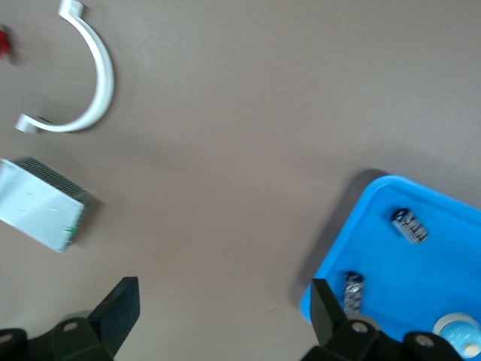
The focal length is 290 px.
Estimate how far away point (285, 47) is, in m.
0.381
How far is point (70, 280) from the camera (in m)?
0.514
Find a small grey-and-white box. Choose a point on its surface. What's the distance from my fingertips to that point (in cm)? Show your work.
Where the fingertips would meet: at (224, 293), depth ≈ 16.4 cm
Small grey-and-white box: at (41, 204), depth ≈ 43.3 cm
Ahead = object depth − fingertip depth = 43.3 − 16.4 = 26.9 cm
Right of the fingertips ≈ -29.1 cm
Down from the fingertips ≈ -3.0 cm
Straight-line distance = √(ahead² + right² + down²) = √(26.9² + (-29.1)² + (-3.0)²) = 39.7 cm
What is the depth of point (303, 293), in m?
0.481
